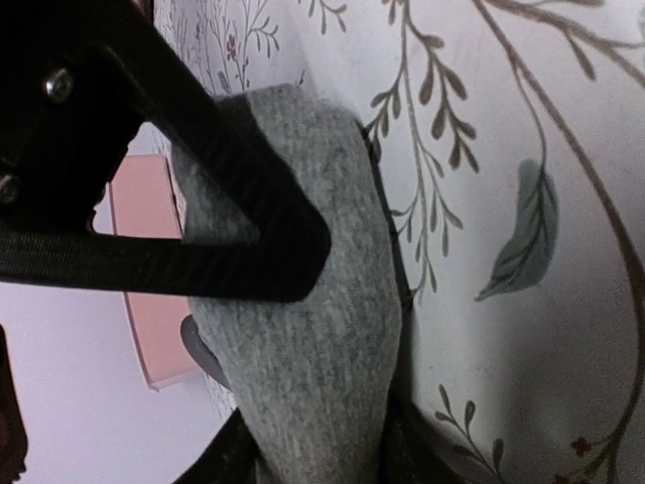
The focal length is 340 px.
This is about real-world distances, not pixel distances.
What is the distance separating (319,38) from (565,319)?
0.094 metres

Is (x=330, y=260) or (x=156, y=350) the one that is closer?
(x=330, y=260)

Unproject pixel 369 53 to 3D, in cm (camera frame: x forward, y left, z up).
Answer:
(7.5, -1.2, 4.4)

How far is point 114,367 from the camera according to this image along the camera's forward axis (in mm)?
505

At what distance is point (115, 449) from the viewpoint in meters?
0.462

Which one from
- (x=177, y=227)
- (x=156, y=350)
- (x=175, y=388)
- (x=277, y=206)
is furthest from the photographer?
(x=175, y=388)

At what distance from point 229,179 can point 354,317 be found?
1.42 inches

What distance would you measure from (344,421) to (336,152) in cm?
5.8

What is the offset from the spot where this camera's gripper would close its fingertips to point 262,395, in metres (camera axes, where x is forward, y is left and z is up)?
(-0.028, 0.012, 0.019)

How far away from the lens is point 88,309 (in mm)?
509

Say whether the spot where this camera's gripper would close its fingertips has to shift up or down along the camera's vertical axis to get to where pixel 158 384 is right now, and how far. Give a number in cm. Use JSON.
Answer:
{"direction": "down", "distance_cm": 10.5}

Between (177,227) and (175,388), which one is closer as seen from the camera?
(177,227)

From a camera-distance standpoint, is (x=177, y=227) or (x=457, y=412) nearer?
(x=457, y=412)

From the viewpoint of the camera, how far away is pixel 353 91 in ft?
0.272

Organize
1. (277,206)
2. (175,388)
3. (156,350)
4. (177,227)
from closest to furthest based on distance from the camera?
(277,206) → (156,350) → (177,227) → (175,388)

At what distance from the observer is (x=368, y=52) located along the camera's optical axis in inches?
2.93

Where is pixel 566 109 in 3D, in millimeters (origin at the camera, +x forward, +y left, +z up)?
(40, -37, 19)

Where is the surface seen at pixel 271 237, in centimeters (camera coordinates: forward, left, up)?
(6.4, 0.9, 0.0)

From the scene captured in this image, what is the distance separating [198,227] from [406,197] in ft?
0.150

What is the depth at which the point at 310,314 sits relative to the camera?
2.64 inches

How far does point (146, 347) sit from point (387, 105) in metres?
0.336

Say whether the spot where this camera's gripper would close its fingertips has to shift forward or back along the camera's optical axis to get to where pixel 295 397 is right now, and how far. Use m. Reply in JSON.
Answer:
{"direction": "back", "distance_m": 0.029}

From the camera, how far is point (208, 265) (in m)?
0.061

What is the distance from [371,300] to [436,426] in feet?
0.137

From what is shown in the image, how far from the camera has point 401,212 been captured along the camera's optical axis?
77 millimetres

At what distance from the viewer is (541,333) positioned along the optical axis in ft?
0.165

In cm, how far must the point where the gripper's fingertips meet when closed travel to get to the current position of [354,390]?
3.4
